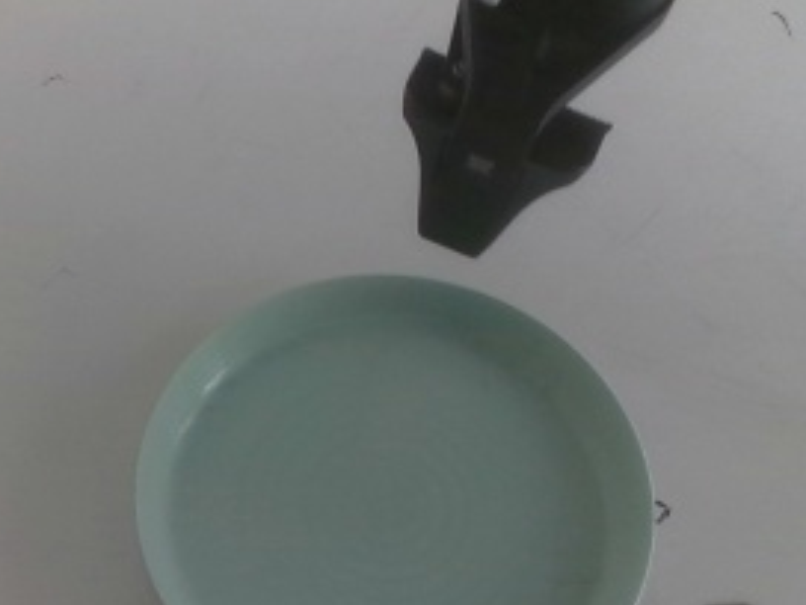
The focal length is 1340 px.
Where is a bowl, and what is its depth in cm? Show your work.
Pixel: (401, 505)
Opposite edges: (137, 511), (653, 511)
Size in pixels = 653 − 137 = 516 px
True size ≈ 18.6 cm
Distance = focal length × true size / size in pixels = 1340 × 18.6 / 516 = 48.3 cm
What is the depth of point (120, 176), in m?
0.621
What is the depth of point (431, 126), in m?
0.351
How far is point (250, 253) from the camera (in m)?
0.591
